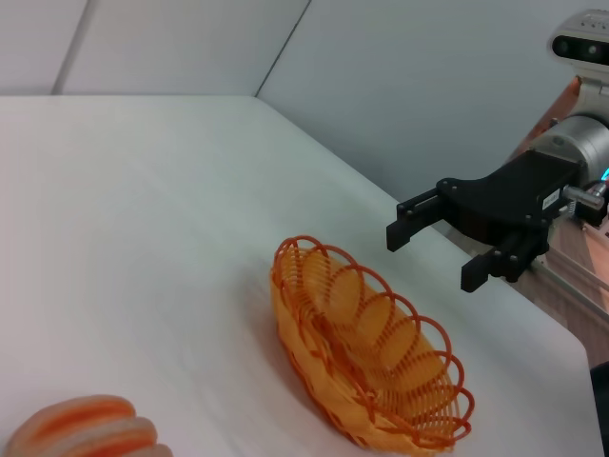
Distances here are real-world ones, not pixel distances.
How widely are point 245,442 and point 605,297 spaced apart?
3239 mm

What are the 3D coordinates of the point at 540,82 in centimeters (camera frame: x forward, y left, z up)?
(72.2, -29.9, 18.4)

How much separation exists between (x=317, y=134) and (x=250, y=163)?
0.24 m

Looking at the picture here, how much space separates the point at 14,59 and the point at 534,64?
22.85 inches

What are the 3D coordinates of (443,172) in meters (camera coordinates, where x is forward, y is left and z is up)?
(0.798, -0.200, 0.080)

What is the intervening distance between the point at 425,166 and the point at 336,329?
0.45 m

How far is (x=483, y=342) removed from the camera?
0.59 metres

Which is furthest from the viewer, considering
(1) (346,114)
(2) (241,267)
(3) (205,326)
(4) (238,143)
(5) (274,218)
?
(1) (346,114)

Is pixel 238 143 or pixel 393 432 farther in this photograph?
pixel 238 143

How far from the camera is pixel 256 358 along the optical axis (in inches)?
14.60

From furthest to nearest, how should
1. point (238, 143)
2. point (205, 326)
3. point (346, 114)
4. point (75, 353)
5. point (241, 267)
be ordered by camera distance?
1. point (346, 114)
2. point (238, 143)
3. point (241, 267)
4. point (205, 326)
5. point (75, 353)

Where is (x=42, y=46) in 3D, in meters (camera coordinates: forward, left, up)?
(0.464, 0.203, 0.147)

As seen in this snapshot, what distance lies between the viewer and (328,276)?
42.1 cm

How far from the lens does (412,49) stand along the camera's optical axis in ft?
2.54

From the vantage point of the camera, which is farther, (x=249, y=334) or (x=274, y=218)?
(x=274, y=218)

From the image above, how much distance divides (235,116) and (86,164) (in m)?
0.31

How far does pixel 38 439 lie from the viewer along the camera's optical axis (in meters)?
0.22

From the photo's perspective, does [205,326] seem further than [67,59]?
No

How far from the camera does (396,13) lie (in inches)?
30.42

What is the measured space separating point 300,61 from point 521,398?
54.1cm

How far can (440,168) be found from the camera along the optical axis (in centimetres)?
79.8

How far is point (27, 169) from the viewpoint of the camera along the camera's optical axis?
1.324 ft

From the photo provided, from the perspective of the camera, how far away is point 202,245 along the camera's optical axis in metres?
0.45
